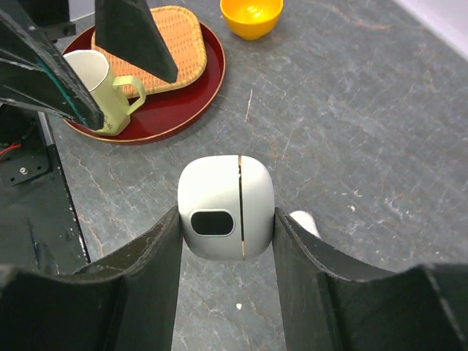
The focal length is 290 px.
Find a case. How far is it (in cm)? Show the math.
Pixel: (225, 207)
Endpoints: (226, 155), (226, 260)
Span in pixels = 260 − 155 = 105 px
Actual span ≈ 4.9 cm
Depth = focal length × actual span / span in pixels = 290 × 4.9 / 105 = 13.5 cm
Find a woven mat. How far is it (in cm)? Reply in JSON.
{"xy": [185, 50], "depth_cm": 51.0}
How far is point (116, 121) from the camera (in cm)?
42.3
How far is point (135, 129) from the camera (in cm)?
46.0
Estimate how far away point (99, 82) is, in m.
0.358
